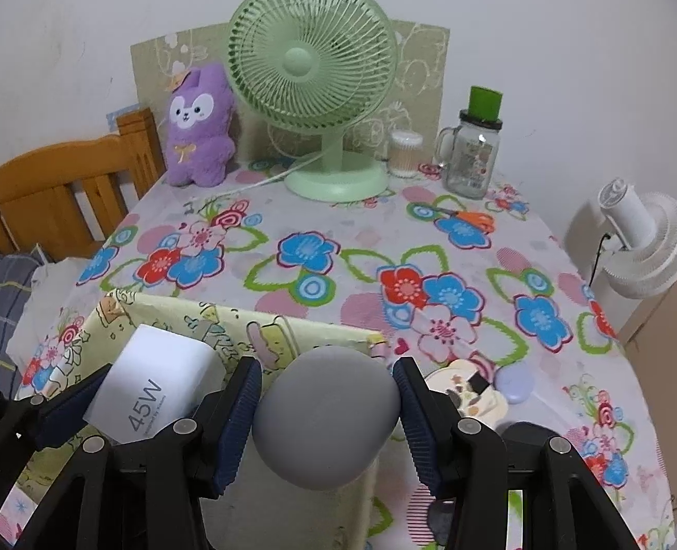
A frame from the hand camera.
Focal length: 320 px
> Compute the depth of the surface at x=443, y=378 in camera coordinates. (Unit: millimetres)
Roughly 248 mm.
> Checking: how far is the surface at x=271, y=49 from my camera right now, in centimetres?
Roughly 29.3 cm.
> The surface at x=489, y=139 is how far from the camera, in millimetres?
Roughly 429 mm.
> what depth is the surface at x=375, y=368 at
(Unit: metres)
Roughly 0.110 m.
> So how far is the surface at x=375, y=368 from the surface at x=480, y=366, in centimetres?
Roughly 20.2 cm.
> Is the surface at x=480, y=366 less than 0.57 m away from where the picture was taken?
Yes.
